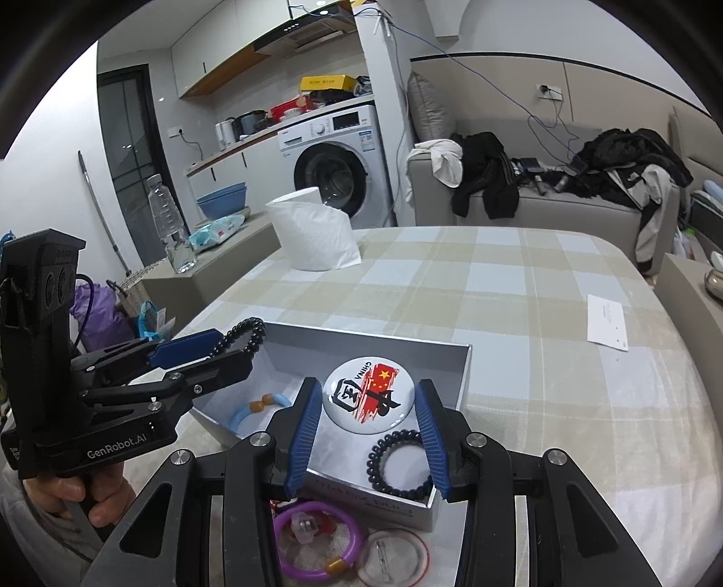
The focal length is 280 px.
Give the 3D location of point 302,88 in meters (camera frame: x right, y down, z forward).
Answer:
(-0.400, -1.339, 1.219)

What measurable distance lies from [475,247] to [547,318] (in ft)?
0.645

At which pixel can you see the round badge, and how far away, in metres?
(367, 392), 0.119 metres

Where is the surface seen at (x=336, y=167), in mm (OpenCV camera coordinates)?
(-180, -798, 1367)

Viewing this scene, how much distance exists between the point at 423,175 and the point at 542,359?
3.480ft

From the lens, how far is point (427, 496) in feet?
0.446

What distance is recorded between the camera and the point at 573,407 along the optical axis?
161 mm

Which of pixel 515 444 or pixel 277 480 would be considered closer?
pixel 277 480

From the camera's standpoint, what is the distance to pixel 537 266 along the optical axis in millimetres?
330

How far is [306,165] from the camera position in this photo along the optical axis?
1368 mm

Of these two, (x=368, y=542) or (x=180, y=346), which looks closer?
(x=368, y=542)

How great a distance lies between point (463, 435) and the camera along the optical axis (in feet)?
0.250

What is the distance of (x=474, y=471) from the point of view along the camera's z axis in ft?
0.211

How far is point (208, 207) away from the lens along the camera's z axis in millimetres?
662

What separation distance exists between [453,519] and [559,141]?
176.6 cm

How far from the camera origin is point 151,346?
15.3cm

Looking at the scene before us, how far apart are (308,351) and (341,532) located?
0.141 meters

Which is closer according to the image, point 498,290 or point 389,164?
point 498,290
